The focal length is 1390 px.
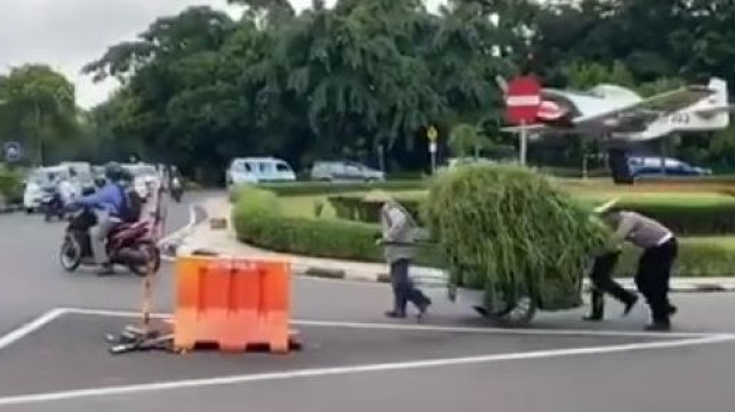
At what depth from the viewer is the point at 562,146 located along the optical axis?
237ft

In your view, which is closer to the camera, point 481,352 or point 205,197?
point 481,352

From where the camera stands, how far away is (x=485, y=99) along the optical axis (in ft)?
225

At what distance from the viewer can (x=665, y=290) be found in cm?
1579

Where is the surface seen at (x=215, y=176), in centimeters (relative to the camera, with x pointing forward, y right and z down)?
(7821, -851, -165)

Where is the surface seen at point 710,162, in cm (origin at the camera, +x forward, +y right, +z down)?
(7227, 1790, -227)

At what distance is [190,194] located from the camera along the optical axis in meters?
63.8

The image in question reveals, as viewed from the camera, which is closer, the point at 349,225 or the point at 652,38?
the point at 349,225

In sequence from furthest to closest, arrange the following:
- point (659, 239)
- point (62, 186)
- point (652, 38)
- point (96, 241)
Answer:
point (652, 38)
point (62, 186)
point (96, 241)
point (659, 239)

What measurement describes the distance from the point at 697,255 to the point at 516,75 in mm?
49995

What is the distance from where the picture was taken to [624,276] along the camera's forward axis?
74.0ft

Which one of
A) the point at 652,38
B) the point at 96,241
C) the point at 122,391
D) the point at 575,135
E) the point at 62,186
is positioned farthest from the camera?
the point at 652,38

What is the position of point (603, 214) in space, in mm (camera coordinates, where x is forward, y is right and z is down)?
(16133, 2746, 98)

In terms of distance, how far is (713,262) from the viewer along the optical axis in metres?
23.0

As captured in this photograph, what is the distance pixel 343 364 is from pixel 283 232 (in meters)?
14.3

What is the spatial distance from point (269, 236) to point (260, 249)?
33cm

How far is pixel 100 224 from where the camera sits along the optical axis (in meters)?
21.8

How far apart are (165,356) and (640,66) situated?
65501 millimetres

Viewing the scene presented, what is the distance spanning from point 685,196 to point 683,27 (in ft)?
164

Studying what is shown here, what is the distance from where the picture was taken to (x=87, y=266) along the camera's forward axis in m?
22.7

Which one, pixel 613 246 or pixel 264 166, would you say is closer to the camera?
pixel 613 246

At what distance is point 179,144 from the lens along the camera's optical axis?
7550cm

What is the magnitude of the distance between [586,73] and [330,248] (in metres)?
49.7
